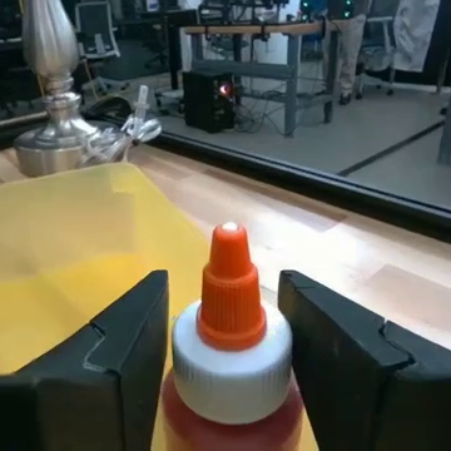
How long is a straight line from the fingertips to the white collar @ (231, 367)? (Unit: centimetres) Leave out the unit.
2.8
